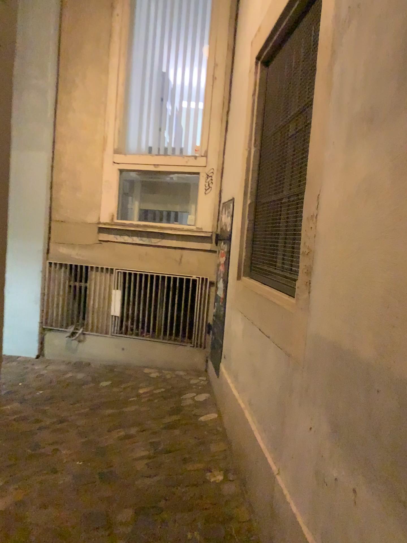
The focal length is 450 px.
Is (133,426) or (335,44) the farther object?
(133,426)

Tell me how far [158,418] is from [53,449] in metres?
0.69

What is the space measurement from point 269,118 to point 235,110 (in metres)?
0.70

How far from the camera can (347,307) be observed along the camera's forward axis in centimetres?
115

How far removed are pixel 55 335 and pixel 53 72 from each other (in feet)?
7.73

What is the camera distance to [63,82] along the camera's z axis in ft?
13.0

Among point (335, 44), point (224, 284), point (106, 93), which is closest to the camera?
point (335, 44)

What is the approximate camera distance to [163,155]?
4180 mm

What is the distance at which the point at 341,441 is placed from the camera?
3.68 feet

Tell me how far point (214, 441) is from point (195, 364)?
125 cm

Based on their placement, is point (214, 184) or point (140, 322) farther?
point (140, 322)

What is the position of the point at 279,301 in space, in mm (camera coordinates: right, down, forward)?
(298, 137, 1722)

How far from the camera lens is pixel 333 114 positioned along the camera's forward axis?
51.5 inches

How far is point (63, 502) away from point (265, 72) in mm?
2365

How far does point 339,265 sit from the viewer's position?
122 cm

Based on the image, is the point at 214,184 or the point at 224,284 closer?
the point at 224,284

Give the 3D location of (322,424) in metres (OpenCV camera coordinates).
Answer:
(0.33, 0.44, 1.24)

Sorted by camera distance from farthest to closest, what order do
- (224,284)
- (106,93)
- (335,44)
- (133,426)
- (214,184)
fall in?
(106,93) > (214,184) > (224,284) > (133,426) > (335,44)

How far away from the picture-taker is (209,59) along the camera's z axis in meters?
3.58

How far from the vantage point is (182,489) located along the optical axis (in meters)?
2.06

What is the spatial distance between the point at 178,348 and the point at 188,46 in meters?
2.72

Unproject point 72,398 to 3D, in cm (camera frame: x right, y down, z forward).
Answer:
(-91, 93, 311)

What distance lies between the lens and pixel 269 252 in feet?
7.27
